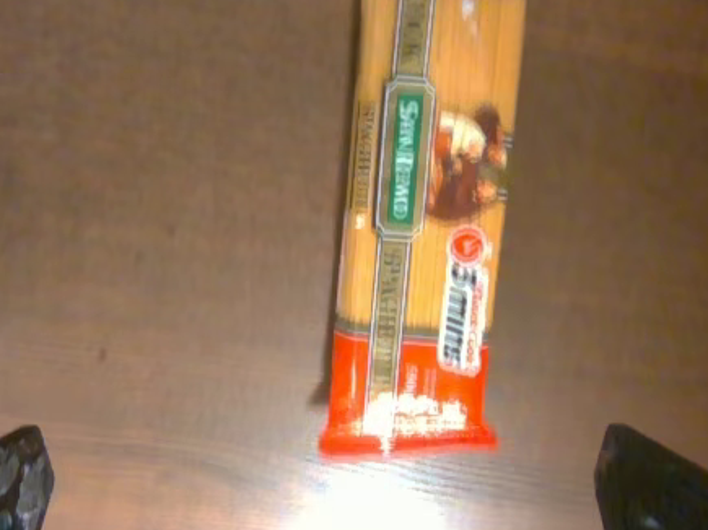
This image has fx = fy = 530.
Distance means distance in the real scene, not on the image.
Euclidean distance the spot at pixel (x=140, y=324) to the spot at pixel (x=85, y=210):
7 cm
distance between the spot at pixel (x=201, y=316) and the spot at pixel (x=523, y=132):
21 cm
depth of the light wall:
not visible
